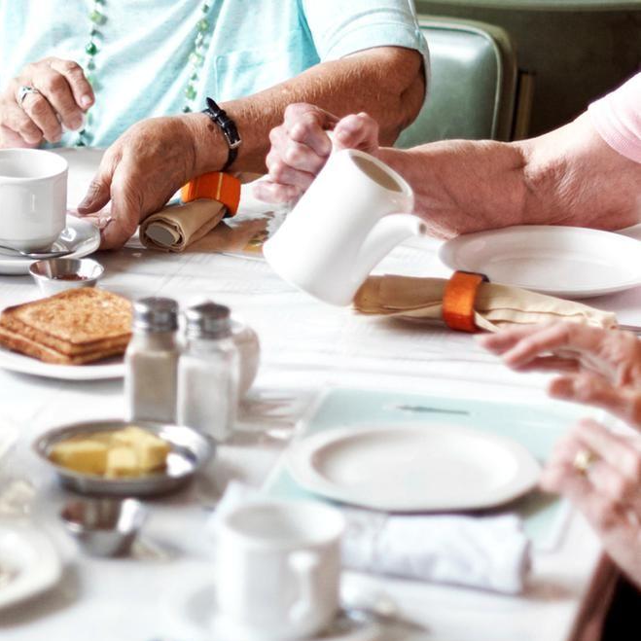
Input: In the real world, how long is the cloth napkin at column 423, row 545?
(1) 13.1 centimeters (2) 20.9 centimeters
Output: 2
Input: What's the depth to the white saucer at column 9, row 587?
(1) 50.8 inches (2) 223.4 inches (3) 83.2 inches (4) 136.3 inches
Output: 1
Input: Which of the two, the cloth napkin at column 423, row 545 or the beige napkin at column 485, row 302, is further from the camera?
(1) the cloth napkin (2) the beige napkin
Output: 2
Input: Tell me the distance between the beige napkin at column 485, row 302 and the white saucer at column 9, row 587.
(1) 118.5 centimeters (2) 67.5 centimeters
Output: 2
